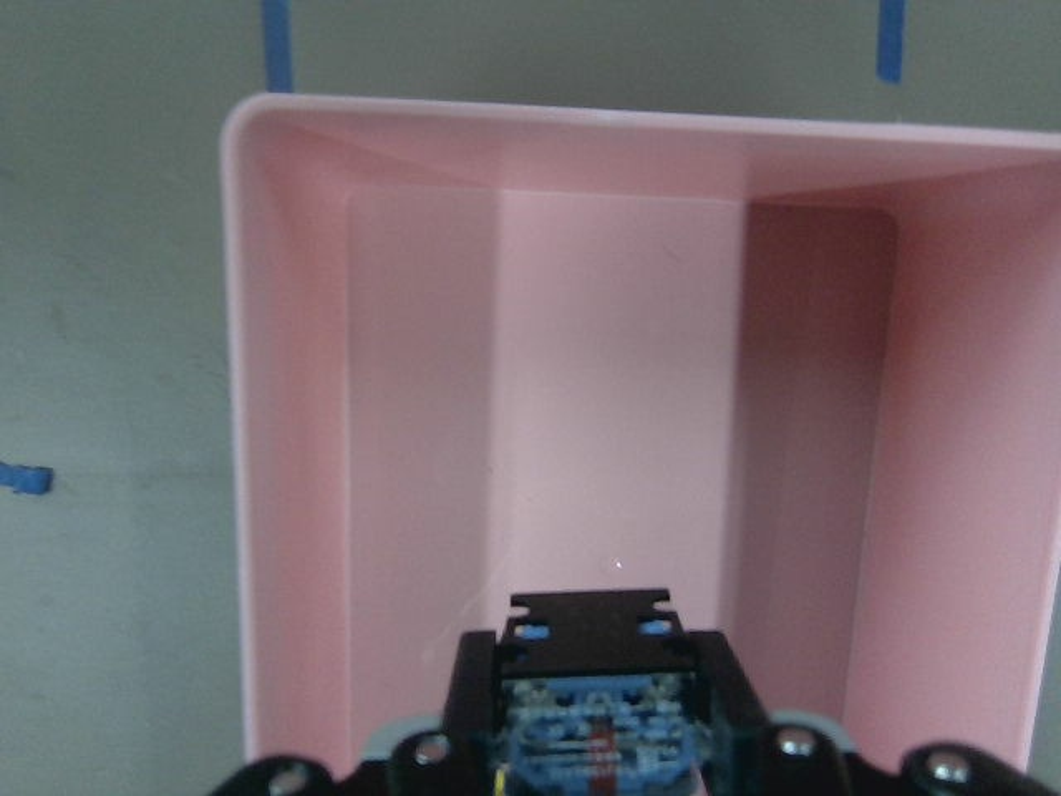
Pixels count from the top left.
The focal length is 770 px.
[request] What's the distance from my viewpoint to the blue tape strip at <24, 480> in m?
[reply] 0.310m
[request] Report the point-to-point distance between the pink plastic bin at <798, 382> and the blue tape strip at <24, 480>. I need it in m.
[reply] 0.316m
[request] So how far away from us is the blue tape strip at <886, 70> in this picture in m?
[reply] 0.297m
